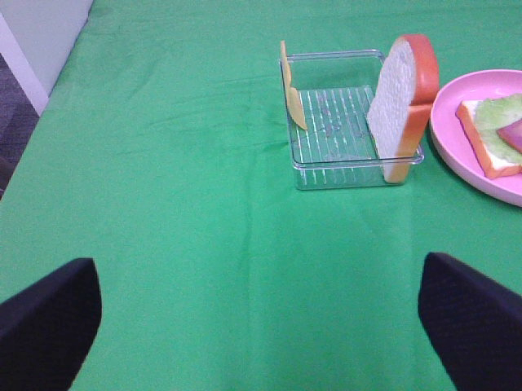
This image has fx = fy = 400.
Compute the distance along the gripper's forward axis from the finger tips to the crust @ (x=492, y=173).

30.3 centimetres ahead.

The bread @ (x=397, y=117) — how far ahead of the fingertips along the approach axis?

Close to 28.9 centimetres.

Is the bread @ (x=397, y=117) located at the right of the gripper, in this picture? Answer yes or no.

yes

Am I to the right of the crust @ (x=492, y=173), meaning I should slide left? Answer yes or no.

no

